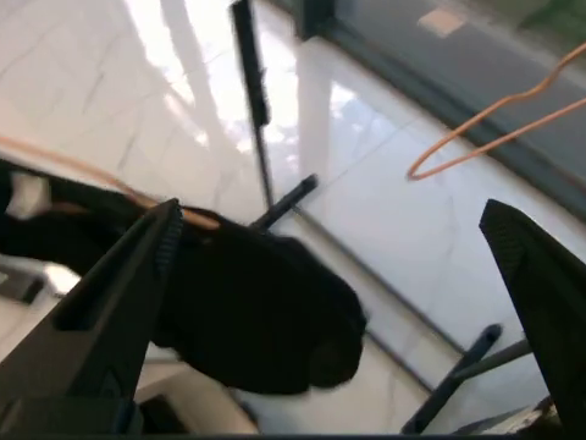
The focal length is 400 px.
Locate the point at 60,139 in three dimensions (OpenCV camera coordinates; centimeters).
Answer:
(-88.6, -30.5, 150.4)

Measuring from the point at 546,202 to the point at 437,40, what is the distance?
65.8 centimetres

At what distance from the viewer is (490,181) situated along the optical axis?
1.326 metres

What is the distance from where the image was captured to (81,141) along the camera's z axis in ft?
4.914

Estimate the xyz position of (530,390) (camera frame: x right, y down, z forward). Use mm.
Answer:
(640, 459, 1037)

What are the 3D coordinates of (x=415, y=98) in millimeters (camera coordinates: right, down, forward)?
(463, -458, 1477)

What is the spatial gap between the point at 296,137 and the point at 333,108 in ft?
0.655

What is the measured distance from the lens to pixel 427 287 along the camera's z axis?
1180mm

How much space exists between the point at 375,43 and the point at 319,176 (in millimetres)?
639

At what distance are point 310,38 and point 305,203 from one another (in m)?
0.805

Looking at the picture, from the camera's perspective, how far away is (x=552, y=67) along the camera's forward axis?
1.110 m

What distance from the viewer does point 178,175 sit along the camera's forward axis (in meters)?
1.406

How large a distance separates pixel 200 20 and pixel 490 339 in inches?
67.84

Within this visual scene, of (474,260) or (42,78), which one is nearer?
(474,260)

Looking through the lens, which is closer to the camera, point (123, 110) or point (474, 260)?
point (474, 260)

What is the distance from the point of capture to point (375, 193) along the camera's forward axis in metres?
1.336

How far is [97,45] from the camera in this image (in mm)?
1736

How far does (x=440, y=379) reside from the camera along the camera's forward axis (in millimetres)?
1063

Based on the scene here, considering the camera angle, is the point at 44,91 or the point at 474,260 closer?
the point at 474,260

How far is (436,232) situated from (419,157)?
0.966 feet

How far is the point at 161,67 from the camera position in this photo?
1659 millimetres
